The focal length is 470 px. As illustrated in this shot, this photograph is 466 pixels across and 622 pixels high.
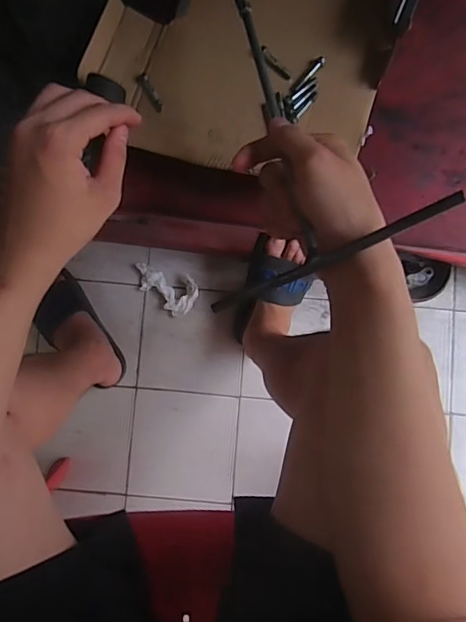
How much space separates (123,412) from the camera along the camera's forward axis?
869 millimetres

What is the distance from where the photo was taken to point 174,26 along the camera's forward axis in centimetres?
44.7

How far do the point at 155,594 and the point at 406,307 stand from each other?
1.256 feet

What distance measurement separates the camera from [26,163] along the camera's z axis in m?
0.30

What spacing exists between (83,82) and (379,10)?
284 millimetres

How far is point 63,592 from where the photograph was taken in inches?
17.48

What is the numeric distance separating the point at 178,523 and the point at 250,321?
1.263 feet

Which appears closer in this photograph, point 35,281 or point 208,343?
point 35,281

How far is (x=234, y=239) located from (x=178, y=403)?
0.33 metres

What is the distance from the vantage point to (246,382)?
88.3 centimetres

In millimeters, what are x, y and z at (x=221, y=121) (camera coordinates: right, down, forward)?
(-12, -181, 447)

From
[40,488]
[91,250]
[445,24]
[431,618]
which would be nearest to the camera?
[431,618]

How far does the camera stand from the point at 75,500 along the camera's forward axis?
2.702 ft

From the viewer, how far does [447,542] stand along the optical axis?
0.972ft

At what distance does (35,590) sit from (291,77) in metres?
0.55

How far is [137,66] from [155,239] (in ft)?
1.36

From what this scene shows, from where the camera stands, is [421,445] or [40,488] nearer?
[421,445]

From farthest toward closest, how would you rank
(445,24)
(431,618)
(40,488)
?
(445,24) > (40,488) > (431,618)

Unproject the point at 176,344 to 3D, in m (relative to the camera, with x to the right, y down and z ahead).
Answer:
(-0.110, 0.063, 0.885)

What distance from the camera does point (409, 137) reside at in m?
0.46

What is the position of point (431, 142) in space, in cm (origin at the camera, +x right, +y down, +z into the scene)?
(18.8, -16.1, 46.1)

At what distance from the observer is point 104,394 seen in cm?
86.3
